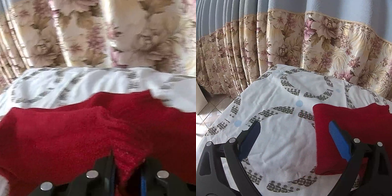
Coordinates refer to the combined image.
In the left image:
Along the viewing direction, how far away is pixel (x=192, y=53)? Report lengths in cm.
30.7 cm.
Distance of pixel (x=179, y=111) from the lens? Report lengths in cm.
18.7 cm.
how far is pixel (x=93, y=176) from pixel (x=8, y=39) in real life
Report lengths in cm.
79.2 cm.
